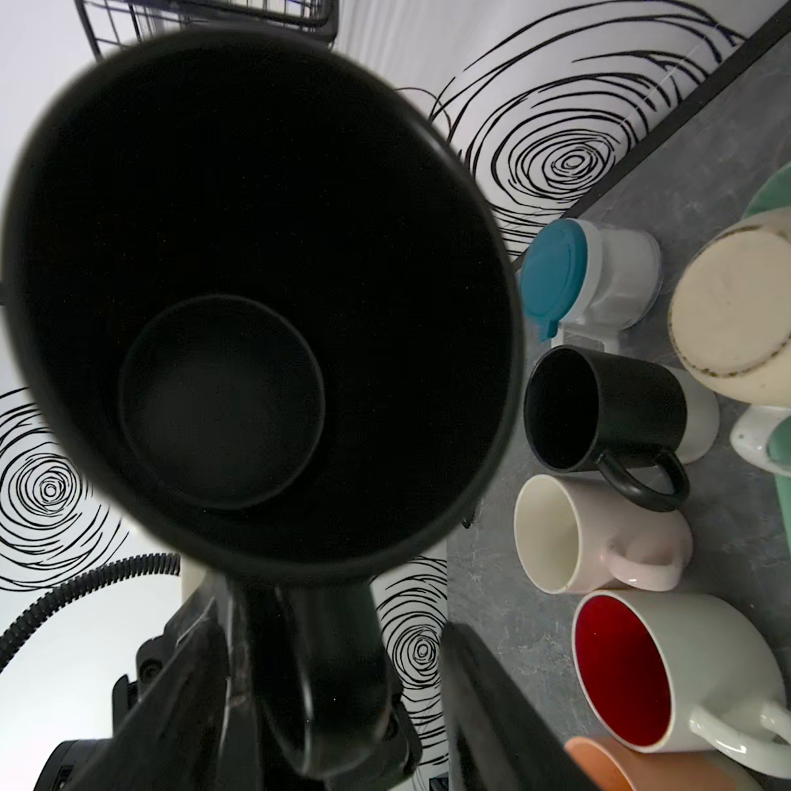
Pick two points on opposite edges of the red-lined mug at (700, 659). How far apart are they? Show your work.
Actual size: about 9.0 cm
Opposite edges: (684, 751), (712, 596)
Size in pixels = sqrt((712 - 684)^2 + (751 - 596)^2) = 158 px
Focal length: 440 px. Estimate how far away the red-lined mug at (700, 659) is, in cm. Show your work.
Distance from the camera = focal length * actual size / size in pixels = 440 * 9.0 / 158 = 25.1 cm
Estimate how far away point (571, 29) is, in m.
0.34
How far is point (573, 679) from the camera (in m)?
0.43
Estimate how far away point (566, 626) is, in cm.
45.0
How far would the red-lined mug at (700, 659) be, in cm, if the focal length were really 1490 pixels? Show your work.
Distance from the camera = focal length * actual size / size in pixels = 1490 * 9.0 / 158 = 84.9 cm
